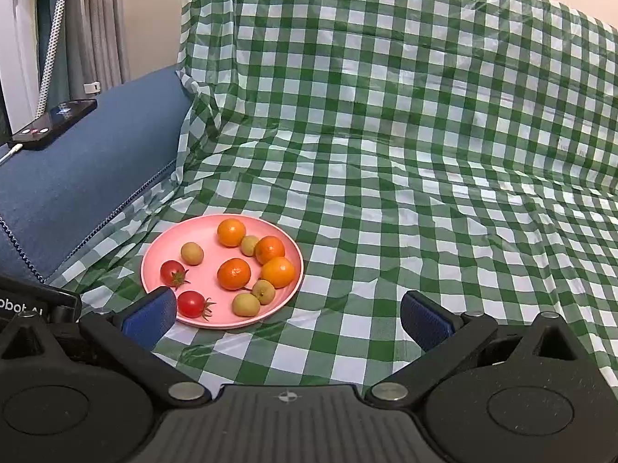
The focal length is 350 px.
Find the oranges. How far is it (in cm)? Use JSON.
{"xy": [234, 273], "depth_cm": 38.6}
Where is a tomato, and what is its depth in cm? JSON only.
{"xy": [193, 304], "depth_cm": 35.0}
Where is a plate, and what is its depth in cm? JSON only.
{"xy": [164, 252], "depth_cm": 42.7}
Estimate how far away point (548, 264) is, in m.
0.426
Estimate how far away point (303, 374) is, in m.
0.313
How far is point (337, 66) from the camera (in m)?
0.682
